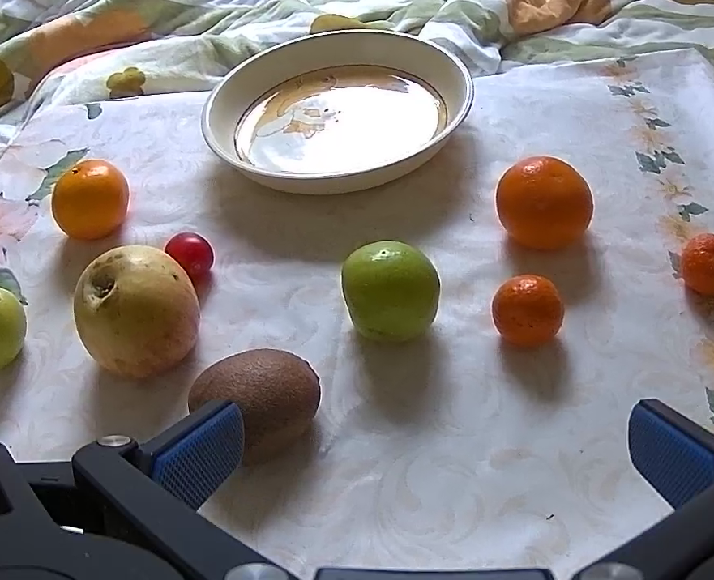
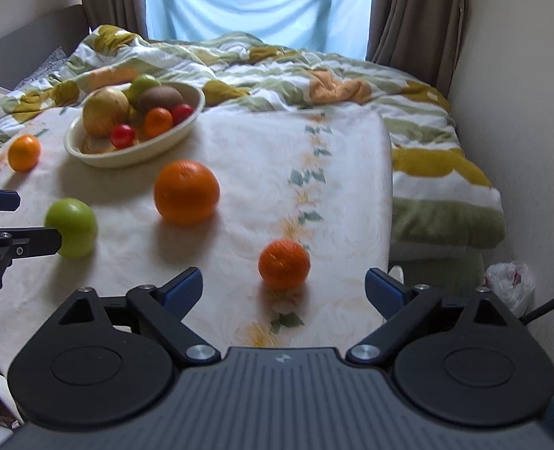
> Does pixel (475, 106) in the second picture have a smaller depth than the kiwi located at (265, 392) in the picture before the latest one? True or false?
False
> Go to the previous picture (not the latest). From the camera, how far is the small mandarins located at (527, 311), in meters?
0.291
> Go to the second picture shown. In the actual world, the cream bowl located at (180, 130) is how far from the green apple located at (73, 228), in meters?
0.159
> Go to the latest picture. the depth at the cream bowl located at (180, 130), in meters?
0.284
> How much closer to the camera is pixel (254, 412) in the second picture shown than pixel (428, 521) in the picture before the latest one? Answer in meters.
0.213
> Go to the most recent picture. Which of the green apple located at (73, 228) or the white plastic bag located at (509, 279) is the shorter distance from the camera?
green apple
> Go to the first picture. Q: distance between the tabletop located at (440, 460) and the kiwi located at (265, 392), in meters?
0.086
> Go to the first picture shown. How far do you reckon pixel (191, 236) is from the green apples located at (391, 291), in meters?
0.139
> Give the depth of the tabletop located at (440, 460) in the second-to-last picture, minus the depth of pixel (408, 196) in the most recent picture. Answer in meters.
-0.163
